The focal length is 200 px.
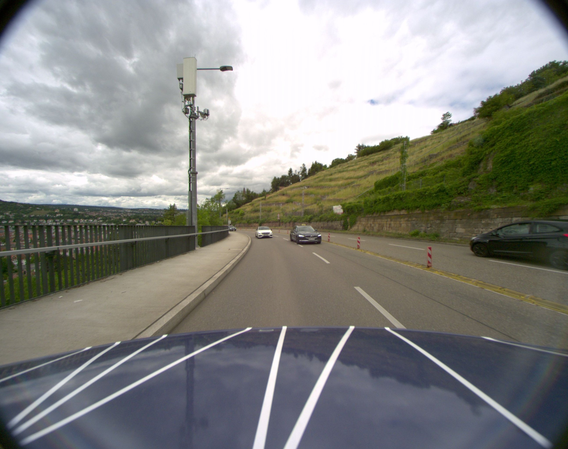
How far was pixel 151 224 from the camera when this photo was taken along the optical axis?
12.0 metres

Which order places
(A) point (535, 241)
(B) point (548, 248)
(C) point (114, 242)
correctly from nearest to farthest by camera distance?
(C) point (114, 242), (B) point (548, 248), (A) point (535, 241)

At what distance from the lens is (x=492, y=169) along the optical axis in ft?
41.4

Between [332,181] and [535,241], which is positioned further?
[332,181]

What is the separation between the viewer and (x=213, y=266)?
7440mm

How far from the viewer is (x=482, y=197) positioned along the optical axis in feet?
39.9

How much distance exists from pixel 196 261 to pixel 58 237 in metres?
4.59

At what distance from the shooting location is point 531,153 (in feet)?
33.6

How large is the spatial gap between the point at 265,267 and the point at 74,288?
205 inches

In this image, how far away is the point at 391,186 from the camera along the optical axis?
23.6 m

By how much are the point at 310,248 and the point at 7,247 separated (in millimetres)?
12915

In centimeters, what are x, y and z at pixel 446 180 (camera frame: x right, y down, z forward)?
(1243, -350, 1533)

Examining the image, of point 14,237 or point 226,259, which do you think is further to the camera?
point 226,259

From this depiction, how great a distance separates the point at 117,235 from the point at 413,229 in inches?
732

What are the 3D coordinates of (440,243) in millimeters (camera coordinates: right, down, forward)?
(10278, 1116, 13212)

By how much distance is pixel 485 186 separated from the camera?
12.4 m

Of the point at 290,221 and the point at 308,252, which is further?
the point at 290,221

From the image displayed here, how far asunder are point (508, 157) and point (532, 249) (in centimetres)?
822

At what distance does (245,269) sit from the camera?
24.9ft

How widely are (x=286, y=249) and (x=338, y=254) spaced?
13.7 ft

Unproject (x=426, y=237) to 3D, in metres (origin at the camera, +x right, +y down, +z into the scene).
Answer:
(10.41, 0.83, 14.70)

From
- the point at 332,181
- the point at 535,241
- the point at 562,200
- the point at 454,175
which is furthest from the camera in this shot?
the point at 332,181

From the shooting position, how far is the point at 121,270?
5481mm
